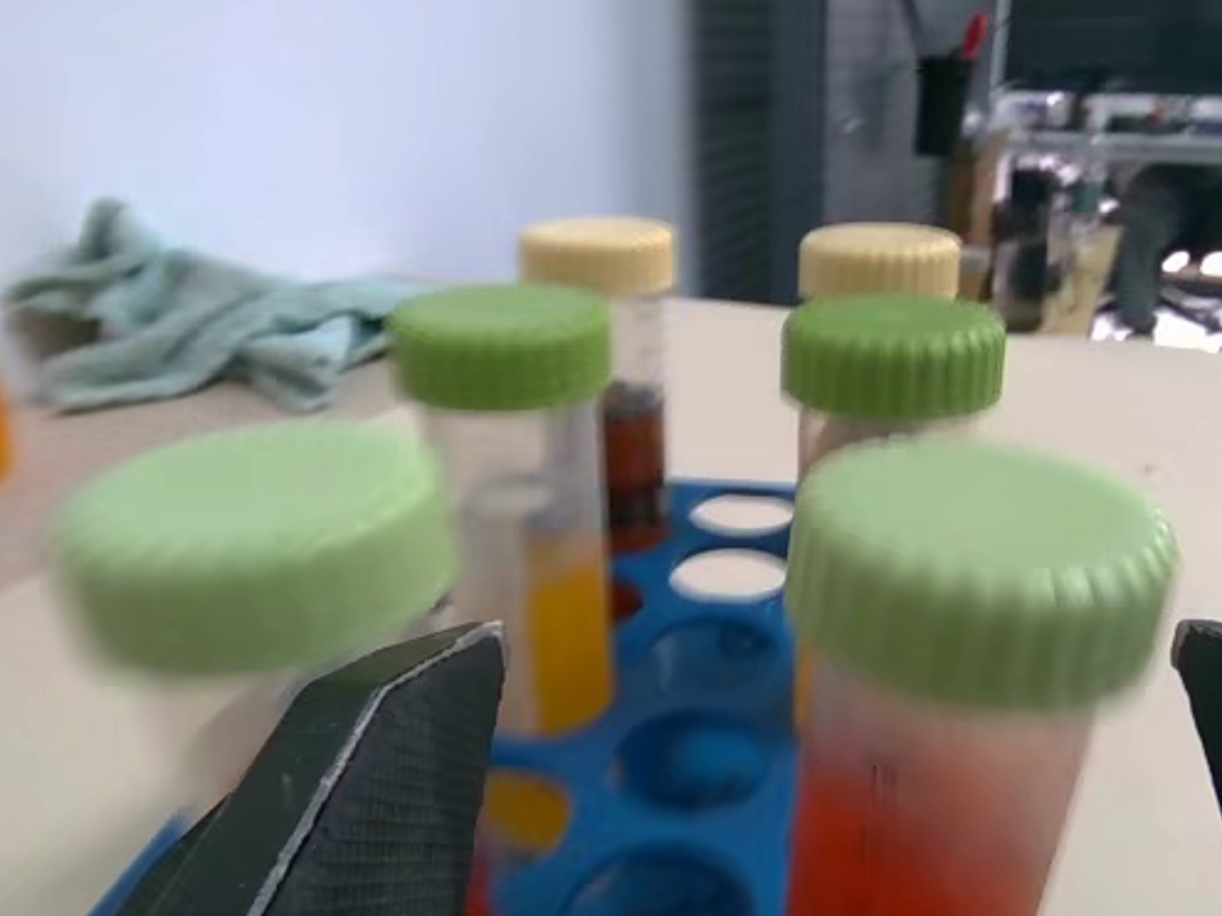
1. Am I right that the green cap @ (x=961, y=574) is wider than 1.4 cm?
Yes.
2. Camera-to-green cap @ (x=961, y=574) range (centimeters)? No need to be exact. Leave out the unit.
8
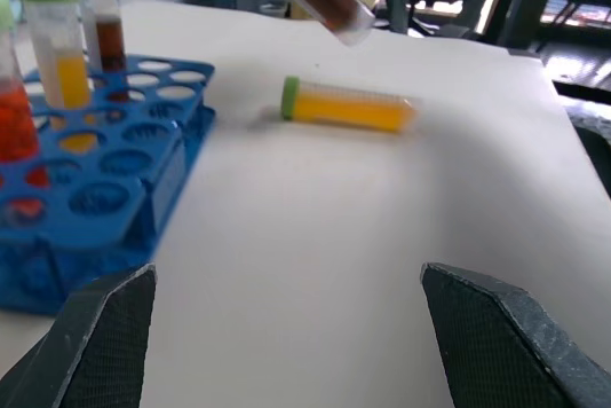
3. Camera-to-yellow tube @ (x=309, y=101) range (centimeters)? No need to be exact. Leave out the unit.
39
